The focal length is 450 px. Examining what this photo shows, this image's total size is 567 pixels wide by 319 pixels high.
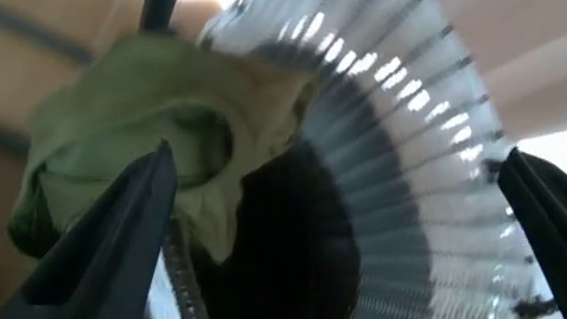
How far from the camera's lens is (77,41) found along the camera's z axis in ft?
2.20

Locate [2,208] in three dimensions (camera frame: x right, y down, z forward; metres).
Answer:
(-0.374, 0.066, 0.614)

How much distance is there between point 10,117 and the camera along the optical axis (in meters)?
0.63

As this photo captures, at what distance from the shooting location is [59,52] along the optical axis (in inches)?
26.00

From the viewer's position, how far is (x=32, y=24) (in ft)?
2.14

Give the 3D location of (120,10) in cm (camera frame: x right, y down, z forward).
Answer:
(-24.3, -22.4, 70.2)

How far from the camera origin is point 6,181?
0.62 metres

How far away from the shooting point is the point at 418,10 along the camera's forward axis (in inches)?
15.97

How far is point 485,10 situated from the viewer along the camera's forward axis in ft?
2.11

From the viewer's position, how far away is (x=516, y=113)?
747 mm

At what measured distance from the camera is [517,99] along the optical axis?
2.385 ft
